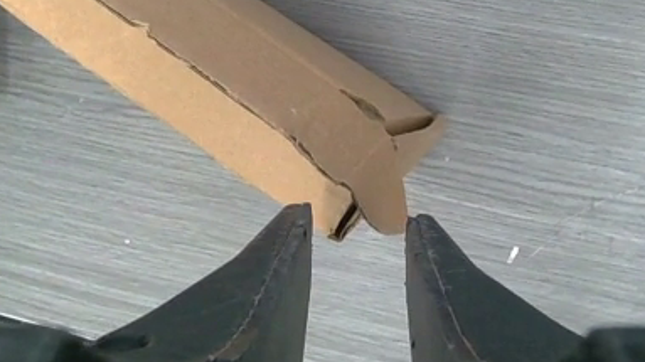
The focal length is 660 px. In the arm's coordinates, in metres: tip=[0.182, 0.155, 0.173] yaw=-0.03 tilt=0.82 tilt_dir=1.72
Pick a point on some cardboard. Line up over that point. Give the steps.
Cardboard: pixel (315, 130)
Where the gripper would land: (373, 209)
Gap right in the picture: about -0.015 m
Gap up in the picture: about 0.021 m
Picture right, in the arm's axes = (cos(yaw), sin(yaw)) = (cos(-0.03), sin(-0.03)) = (1.000, -0.030)
Picture up, in the arm's axes = (-sin(yaw), cos(yaw)) = (0.030, 1.000)
Move = gap right * picture right + gap up * picture up = -0.015 * (1.000, -0.030) + 0.021 * (0.030, 1.000) = (-0.014, 0.021) m
Target = tip + move = (0.182, 0.155) + (-0.014, 0.021) = (0.168, 0.176) m
Distance to move = sqrt((-0.014)^2 + 0.021^2) = 0.025 m
Lined up already (within 0.02 m)? 0.025 >= 0.02, so no
